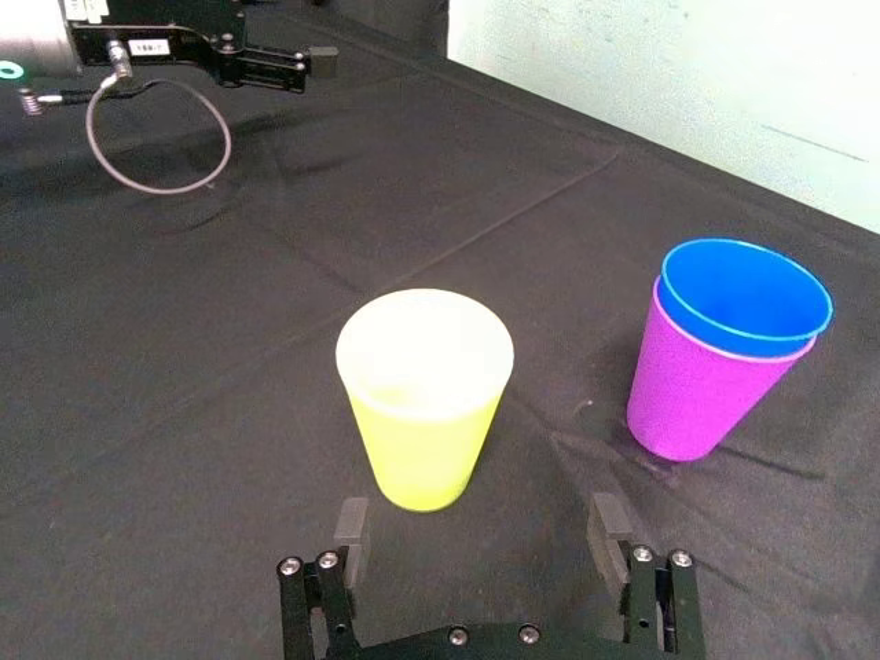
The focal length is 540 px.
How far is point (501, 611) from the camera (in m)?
0.211
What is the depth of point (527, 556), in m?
0.227
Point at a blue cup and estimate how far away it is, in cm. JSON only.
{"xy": [734, 294], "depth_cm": 24.7}
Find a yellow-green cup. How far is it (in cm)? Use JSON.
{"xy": [422, 354], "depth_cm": 22.9}
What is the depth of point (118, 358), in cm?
29.4
